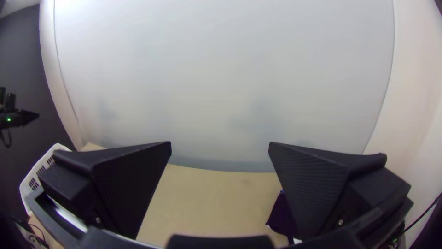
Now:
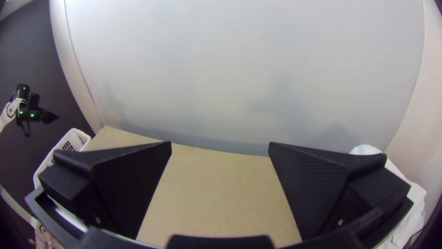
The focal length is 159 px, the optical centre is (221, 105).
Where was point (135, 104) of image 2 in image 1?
[116, 123]
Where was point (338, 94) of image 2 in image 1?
[302, 112]
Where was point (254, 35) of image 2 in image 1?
[222, 62]
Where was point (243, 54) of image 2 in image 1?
[212, 79]
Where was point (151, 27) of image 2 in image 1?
[132, 52]
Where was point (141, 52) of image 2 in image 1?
[122, 75]
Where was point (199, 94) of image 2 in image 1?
[174, 116]
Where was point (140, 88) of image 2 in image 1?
[121, 108]
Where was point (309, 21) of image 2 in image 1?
[272, 48]
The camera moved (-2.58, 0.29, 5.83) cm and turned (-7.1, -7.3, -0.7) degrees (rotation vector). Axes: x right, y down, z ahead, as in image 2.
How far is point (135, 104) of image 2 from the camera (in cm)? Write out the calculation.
Same point in image 1: (116, 123)
Lens distortion: too large to triangulate
Depth by eye ≈ 73.4 cm
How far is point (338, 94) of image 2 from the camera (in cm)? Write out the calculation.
Same point in image 1: (302, 112)
Lens distortion: too large to triangulate
Depth by eye ≈ 41.1 cm
